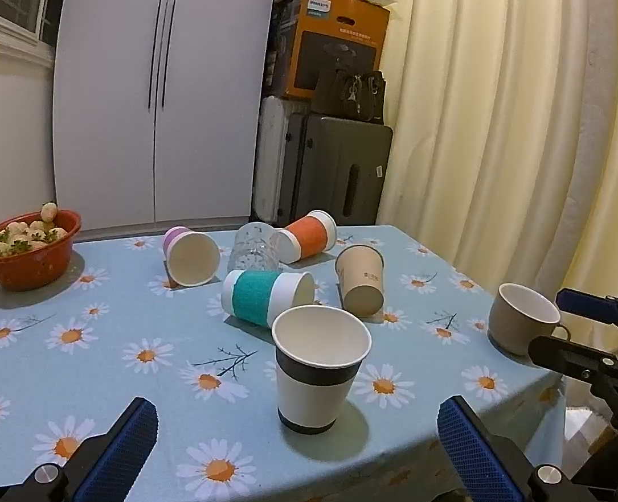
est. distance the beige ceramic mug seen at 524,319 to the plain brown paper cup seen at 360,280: 21.9 cm.
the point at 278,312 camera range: 35.7 cm.
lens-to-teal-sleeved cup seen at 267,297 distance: 36.5 cm.
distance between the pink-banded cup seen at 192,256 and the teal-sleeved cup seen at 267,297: 14.8 cm.
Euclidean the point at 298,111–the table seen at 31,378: 146.5 cm.
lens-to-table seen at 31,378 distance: 25.5 cm.
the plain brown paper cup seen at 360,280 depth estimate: 43.2 cm.
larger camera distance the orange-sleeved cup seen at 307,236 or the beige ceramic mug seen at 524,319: The orange-sleeved cup.
